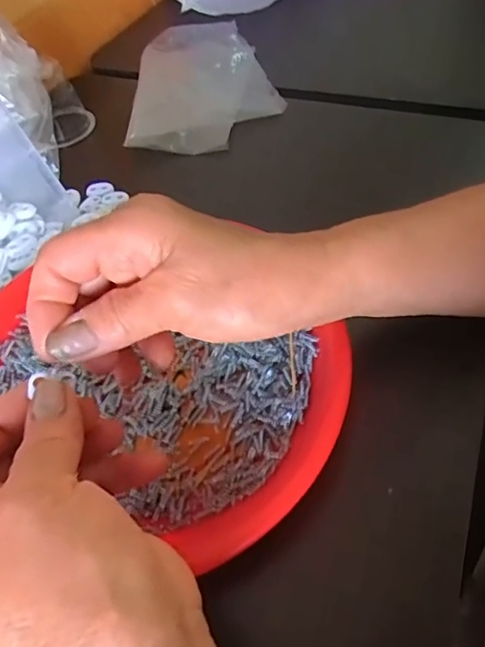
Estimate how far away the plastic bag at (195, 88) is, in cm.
55.4
